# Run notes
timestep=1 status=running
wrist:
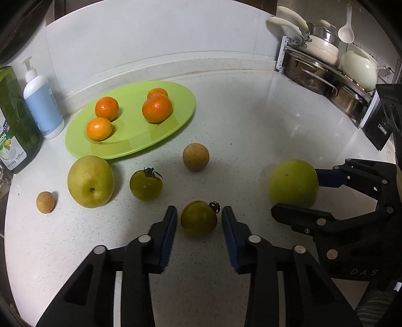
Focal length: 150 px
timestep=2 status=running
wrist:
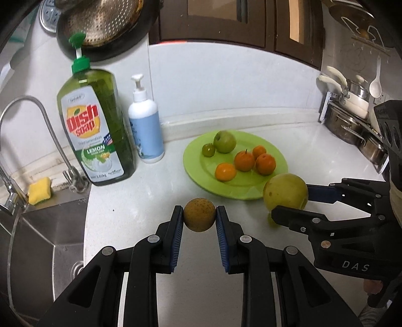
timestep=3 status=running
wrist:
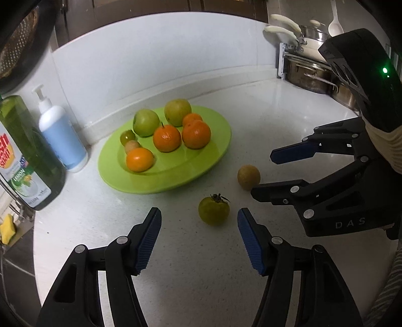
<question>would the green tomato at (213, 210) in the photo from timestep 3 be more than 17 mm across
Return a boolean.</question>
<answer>True</answer>
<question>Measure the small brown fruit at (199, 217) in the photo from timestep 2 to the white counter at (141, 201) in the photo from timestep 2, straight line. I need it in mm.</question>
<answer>Looks like 181 mm.</answer>
